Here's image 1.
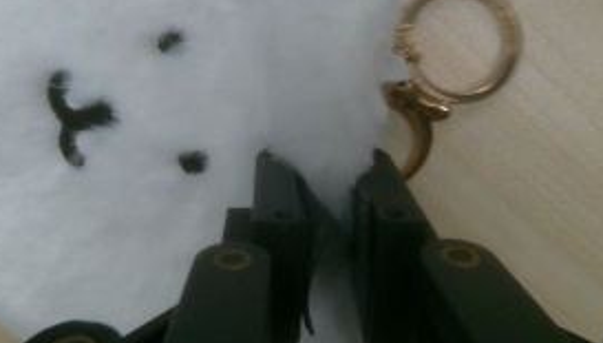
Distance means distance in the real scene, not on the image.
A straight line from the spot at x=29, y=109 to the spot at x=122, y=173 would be 0.031 meters long.
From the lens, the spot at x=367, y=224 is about 0.083 meters away.
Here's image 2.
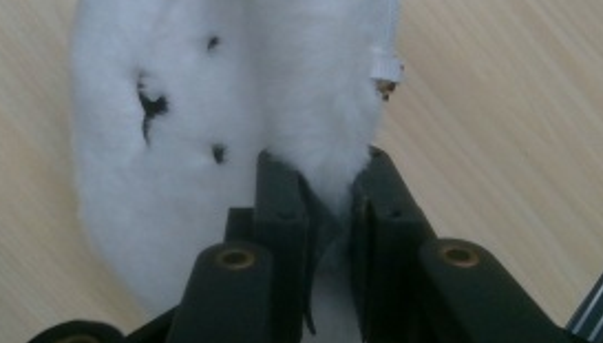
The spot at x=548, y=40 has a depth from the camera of 0.315 meters.
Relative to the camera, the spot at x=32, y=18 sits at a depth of 0.231 meters.
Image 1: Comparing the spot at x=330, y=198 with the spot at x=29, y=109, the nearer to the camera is the spot at x=330, y=198.
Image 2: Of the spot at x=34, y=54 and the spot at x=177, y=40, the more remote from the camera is the spot at x=34, y=54.
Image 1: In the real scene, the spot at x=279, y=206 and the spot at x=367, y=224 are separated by 0.015 meters, point to point.
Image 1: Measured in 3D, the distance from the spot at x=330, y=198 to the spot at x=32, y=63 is 0.088 meters.
